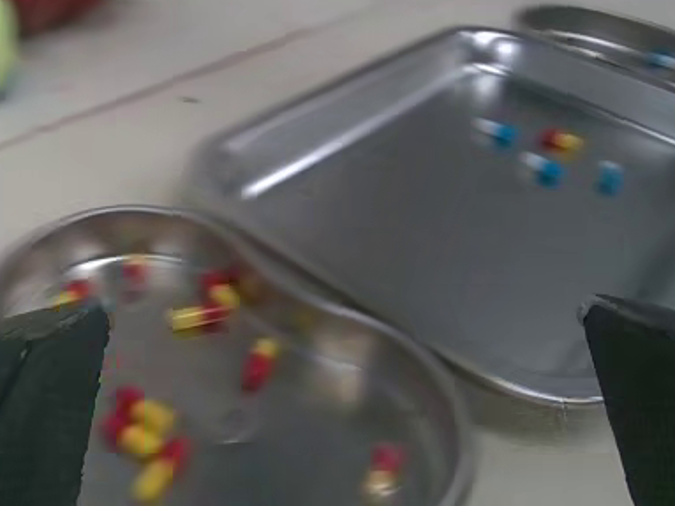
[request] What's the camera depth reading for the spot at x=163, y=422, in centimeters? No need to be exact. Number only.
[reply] 22
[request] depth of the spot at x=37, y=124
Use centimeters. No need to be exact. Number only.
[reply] 35
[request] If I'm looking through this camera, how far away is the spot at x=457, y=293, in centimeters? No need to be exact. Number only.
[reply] 30
